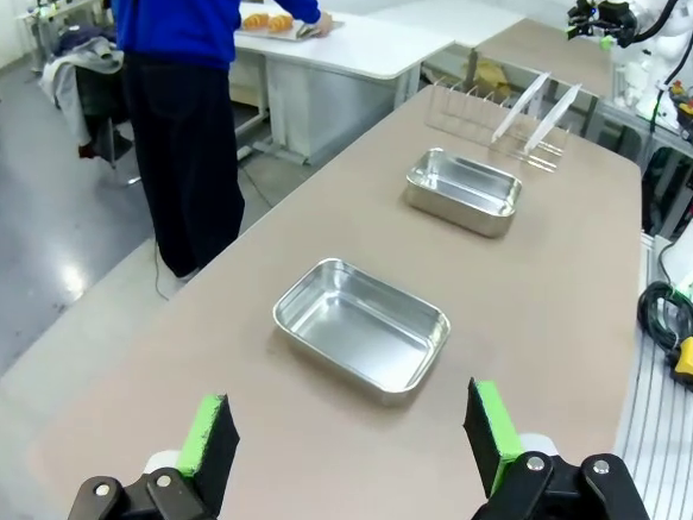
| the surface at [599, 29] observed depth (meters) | 0.72 |
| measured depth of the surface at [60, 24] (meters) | 3.35 |
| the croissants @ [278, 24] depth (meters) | 1.34 |
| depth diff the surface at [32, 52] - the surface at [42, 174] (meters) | 1.45 |
